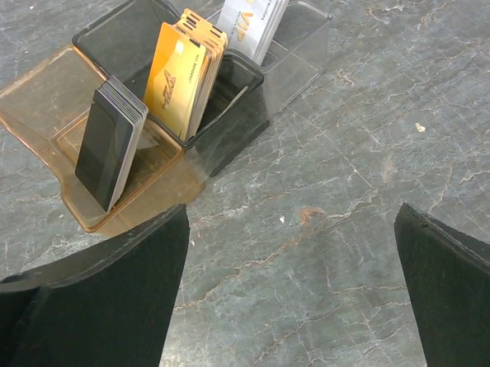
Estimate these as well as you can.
the whitish VIP card located at <252, 3> left-right relation to gripper: Left
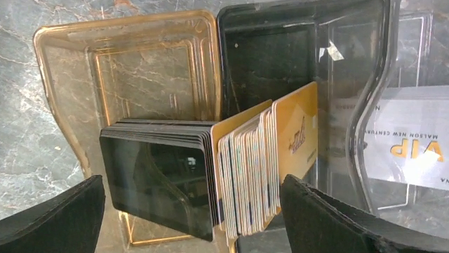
the whitish printed credit card located at <429, 138> left-right relation to gripper: Right
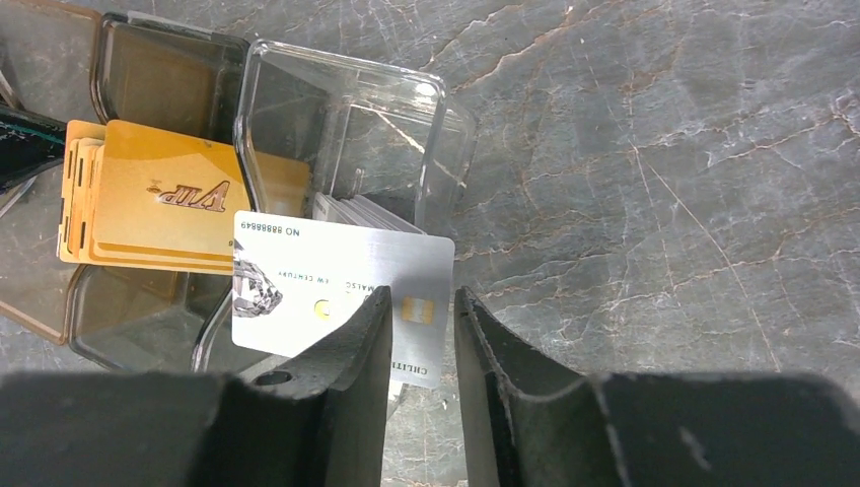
the whitish VIP card located at <311, 264> left-right relation to gripper: Left
